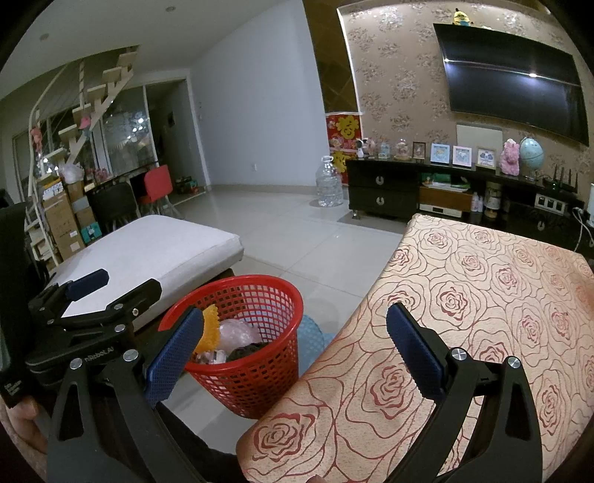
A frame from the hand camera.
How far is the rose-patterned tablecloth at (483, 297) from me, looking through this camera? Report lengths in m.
0.297m
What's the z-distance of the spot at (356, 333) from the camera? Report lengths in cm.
30.6cm
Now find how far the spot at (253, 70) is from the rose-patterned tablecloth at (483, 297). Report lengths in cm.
283.2cm
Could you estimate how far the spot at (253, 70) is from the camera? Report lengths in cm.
202.9cm
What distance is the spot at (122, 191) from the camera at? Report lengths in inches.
69.7in
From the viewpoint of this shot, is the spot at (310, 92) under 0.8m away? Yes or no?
no
